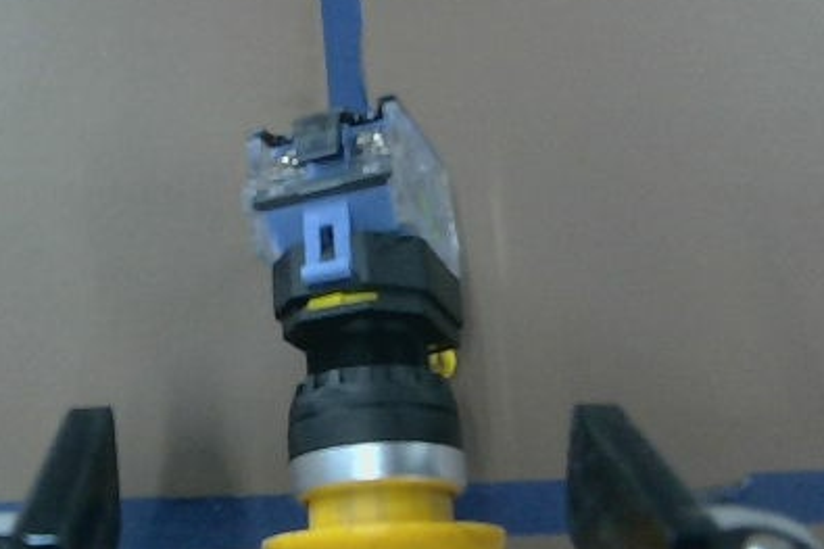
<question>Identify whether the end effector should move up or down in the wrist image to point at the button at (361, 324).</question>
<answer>To aim directly at the button at (361, 324), the end effector must shift, in its own camera frame, up.</answer>
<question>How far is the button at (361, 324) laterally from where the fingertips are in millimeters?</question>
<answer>For the fingers to line up with the button at (361, 324), the hand should shift 3 millimetres right.</answer>
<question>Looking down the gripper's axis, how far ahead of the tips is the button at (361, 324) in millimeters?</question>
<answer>Only counting the approach direction, the button at (361, 324) is forward of the fingertip plane by 9 millimetres.</answer>
